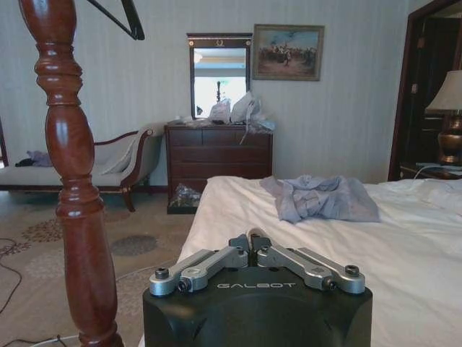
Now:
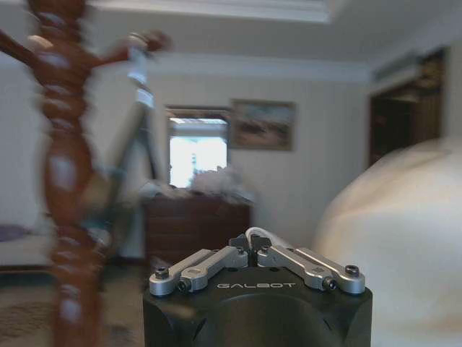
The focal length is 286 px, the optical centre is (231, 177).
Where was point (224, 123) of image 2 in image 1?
[246, 52]
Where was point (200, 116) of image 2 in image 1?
[221, 45]
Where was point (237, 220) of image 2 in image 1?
[259, 149]
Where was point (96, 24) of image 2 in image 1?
out of view
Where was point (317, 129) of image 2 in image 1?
[346, 56]
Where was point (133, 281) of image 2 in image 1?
[159, 205]
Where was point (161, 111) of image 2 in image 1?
[184, 40]
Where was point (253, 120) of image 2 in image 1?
[277, 47]
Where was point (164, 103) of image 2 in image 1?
[186, 32]
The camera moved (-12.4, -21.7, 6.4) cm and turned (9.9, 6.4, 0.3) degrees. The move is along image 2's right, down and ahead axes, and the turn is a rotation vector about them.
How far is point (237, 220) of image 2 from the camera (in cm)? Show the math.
Match in image 1: (259, 149)
Lens distortion: small
Corrected for the turn = (259, 149) rotated by (-9.9, -6.4, -0.3) degrees = (227, 199)
Parallax in y = 199 - 220 = -21 px
Pixels from centre = 199 - 177 = 22 px
Depth = (focal length · move down - pixels from centre · move ahead) / parallax = (286 · (-21.7) - 22 · 6.4) / (-21) = (-6206.2 - 140.8) / (-21) = -6347 / (-21) = 302.2 cm
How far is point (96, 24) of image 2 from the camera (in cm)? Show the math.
Match in image 1: out of view, so can't triangulate
Depth by eye ≈ 260.1 cm
